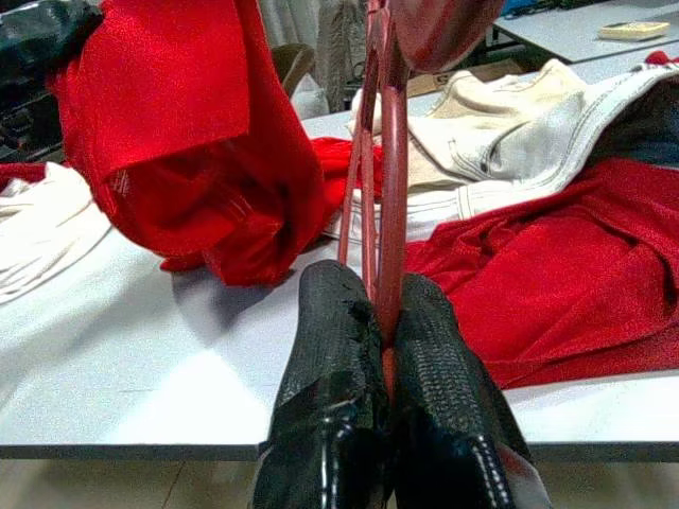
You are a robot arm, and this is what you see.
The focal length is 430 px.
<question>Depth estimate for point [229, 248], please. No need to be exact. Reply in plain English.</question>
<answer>Point [229, 248] sits about 0.29 m away.</answer>
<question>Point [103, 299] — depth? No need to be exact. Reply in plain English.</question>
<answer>Depth: 0.41 m.</answer>
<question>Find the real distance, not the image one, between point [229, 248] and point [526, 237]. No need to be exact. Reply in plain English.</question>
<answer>About 0.20 m apart.</answer>
